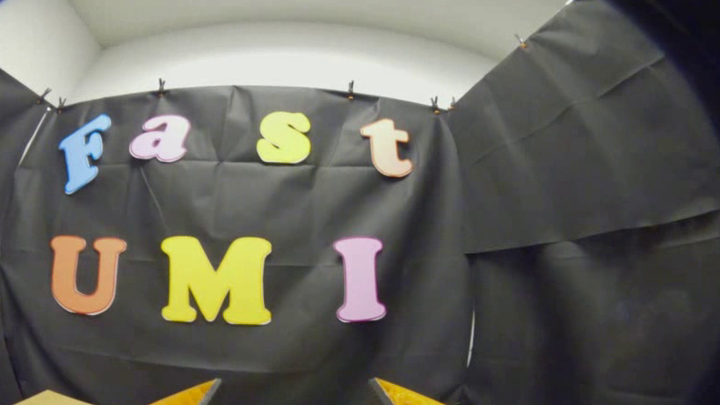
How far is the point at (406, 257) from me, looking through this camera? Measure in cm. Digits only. 98.8
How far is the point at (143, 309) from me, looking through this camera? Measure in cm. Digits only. 67.6
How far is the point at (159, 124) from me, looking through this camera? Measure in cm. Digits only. 90.9
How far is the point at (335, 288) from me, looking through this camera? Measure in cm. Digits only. 88.3
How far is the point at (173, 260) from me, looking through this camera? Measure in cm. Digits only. 76.8
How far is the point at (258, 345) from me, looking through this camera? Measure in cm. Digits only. 75.6
